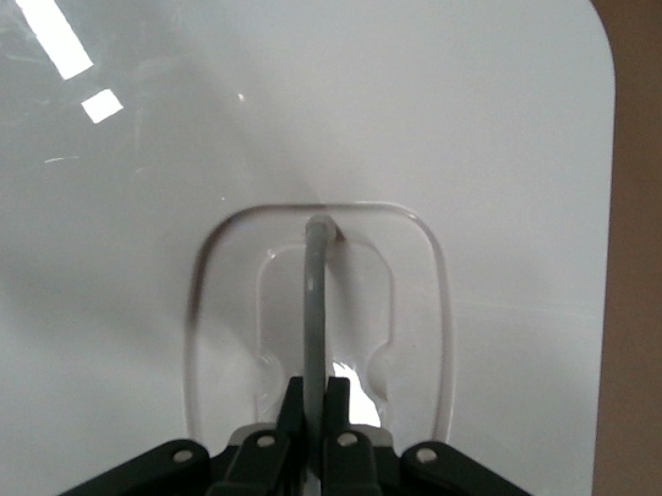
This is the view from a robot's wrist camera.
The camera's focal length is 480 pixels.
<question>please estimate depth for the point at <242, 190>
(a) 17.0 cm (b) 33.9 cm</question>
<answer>a</answer>
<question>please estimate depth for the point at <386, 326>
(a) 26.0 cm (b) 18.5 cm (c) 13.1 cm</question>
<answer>b</answer>
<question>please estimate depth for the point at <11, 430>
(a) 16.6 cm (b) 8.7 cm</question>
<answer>a</answer>
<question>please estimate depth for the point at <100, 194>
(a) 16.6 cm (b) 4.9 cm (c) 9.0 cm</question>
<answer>a</answer>
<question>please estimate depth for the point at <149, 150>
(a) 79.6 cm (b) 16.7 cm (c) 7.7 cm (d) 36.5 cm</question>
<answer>b</answer>
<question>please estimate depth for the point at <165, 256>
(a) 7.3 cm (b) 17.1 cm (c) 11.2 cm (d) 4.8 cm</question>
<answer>b</answer>
